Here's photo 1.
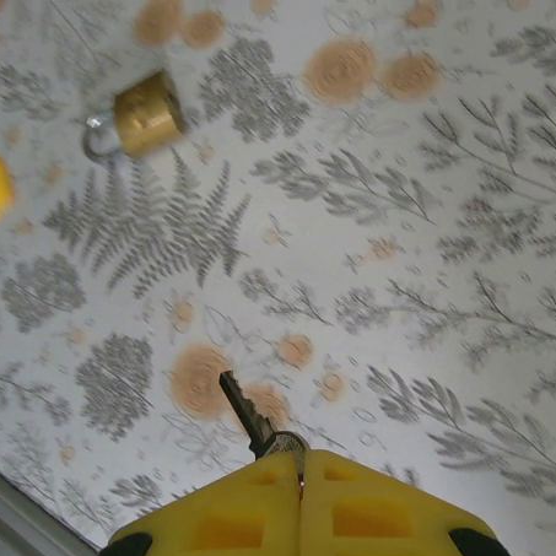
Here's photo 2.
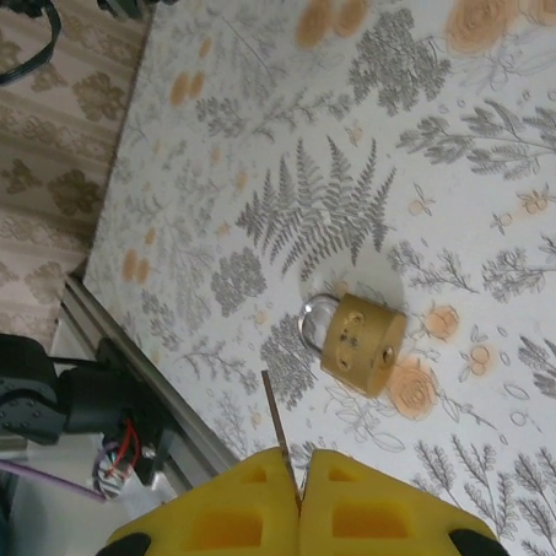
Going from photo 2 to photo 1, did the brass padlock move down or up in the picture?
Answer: up
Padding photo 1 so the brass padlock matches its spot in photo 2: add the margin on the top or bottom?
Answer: top
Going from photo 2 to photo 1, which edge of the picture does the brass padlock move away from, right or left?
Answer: right
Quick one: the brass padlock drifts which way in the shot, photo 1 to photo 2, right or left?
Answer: right
